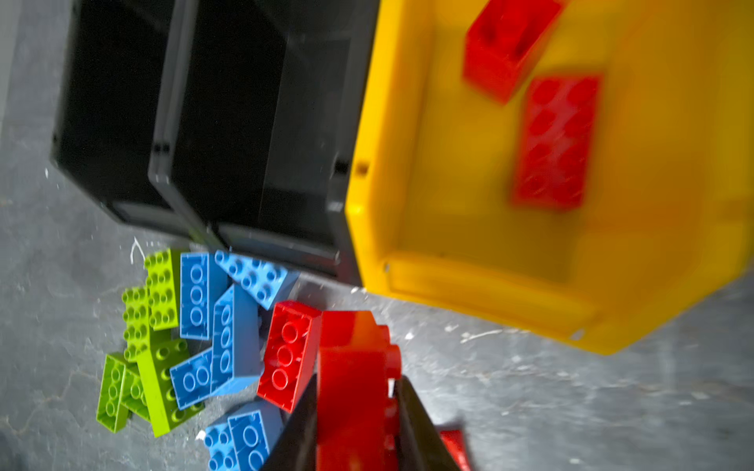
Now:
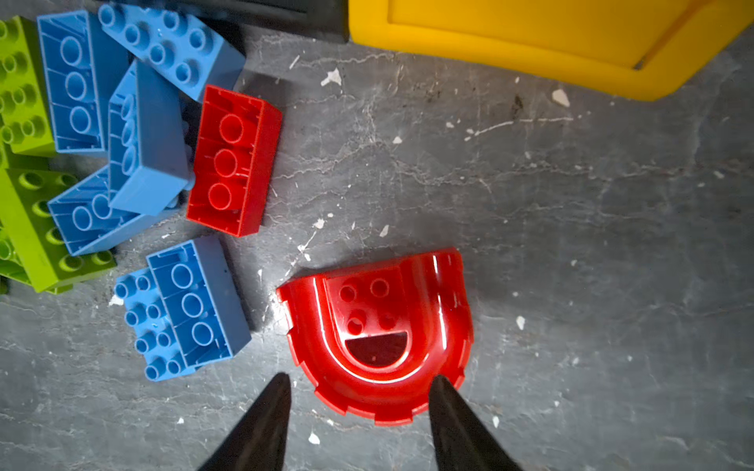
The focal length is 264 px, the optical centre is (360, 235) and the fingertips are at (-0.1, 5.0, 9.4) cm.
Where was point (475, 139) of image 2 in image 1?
[470, 342]
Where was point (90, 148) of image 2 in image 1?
[200, 335]
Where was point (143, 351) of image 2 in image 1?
out of view
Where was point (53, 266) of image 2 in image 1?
[168, 418]
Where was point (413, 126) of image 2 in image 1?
[421, 327]
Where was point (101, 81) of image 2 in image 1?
[211, 293]
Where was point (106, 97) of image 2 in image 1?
[213, 303]
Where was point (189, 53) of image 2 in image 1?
[265, 282]
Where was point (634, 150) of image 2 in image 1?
[611, 364]
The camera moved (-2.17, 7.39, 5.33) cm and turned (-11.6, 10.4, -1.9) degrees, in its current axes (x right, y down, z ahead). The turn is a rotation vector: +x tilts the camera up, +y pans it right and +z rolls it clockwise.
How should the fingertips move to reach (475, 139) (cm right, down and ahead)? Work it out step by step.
Match in image 1: (470, 342)
Lens distortion: small, but non-square pixels can throw off triangulation
Depth by eye ≈ 13.2 cm
Right of the camera ≈ 5.8 cm
Down from the camera ≈ -4.5 cm
Offset = (right, down, depth) − fingertips = (5.8, -4.5, 13.2) − (-0.1, 5.0, 9.4) = (5.9, -9.5, 3.8) cm
Between the fingers? no
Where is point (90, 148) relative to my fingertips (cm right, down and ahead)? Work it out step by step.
Match in image 1: (200, 335)
Lens distortion: small, but non-square pixels can throw off triangulation
Depth by eye ≈ 14.9 cm
Right of the camera ≈ -15.3 cm
Down from the camera ≈ -4.7 cm
Offset = (right, down, depth) − fingertips = (-15.3, -4.7, 14.9) − (-0.1, 5.0, 9.4) = (-15.2, -9.7, 5.5) cm
Between the fingers? no
